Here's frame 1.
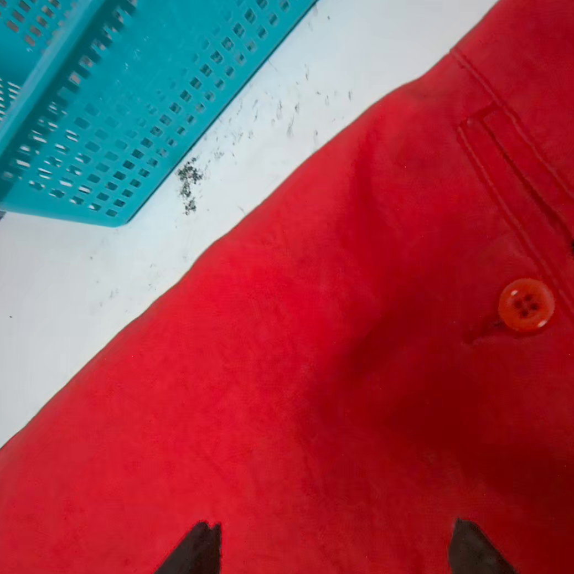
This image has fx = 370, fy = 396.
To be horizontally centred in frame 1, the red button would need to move left.
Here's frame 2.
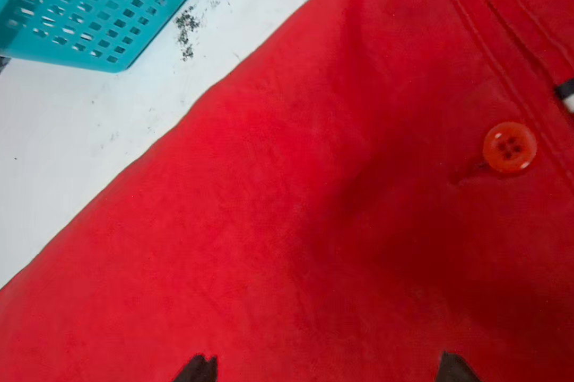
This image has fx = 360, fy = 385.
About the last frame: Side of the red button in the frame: right.
